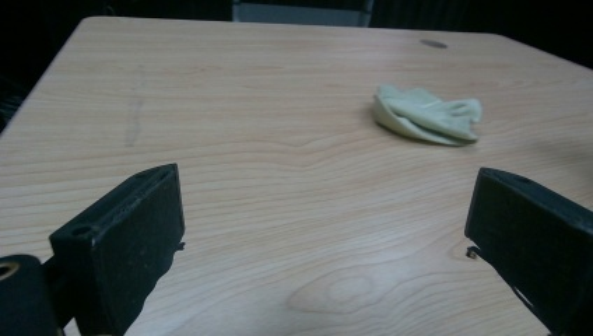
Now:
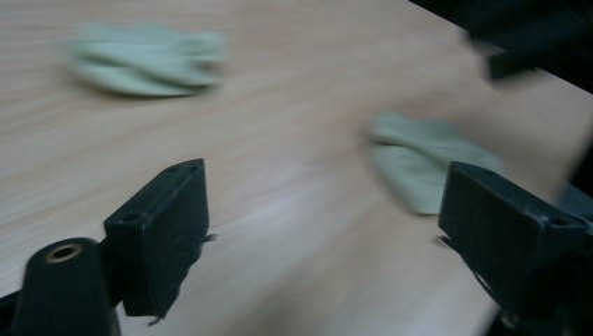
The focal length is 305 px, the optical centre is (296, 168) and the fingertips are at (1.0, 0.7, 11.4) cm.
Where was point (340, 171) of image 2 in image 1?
out of view
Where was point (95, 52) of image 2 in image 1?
[387, 105]
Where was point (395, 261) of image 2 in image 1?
out of view
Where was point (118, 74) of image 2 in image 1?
[402, 122]
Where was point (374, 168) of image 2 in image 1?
out of view
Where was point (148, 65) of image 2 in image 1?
[422, 118]
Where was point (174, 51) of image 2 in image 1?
[441, 110]
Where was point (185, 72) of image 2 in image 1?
[450, 127]
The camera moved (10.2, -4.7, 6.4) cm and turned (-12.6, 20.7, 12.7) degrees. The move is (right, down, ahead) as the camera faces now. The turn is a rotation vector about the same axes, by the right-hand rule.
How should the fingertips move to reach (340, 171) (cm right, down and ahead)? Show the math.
In image 1: out of view, so can't triangulate
Depth by eye ≈ 20.0 cm
Right of the camera = (x − centre x) × depth / focal length = (340 − 296) × 20.0 / 305 = 2.9 cm
Down from the camera = (y − centre y) × depth / focal length = (171 − 168) × 20.0 / 305 = 0.2 cm
Offset = (right, down, depth) − fingertips = (2.9, 0.2, 20.0) − (1.0, 0.7, 11.4) = (1.9, -0.5, 8.6) cm
Between the fingers? no
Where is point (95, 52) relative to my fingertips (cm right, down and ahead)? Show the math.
In image 1: (387, 105)
Lens distortion: small
With the camera's turn undone = (387, 105) rotated by (12.6, -20.7, -12.7) degrees = (253, 26)
Parallax in x = 253 − 95 = 158 px
Pixels from centre = 253 − 296 = -43 px
Depth = (focal length × move right − pixels from centre × move ahead) / parallax = (305 × 10.2 − (-43) × 6.4) / 158 = (3111 − (-275.2)) / 158 = 3386.2 / 158 = 21.4 cm
Right of the camera ≈ -14.3 cm
Down from the camera ≈ -8.2 cm
Offset = (right, down, depth) − fingertips = (-14.3, -8.2, 21.4) − (1.0, 0.7, 11.4) = (-15.3, -8.9, 10.0) cm
Between the fingers? no
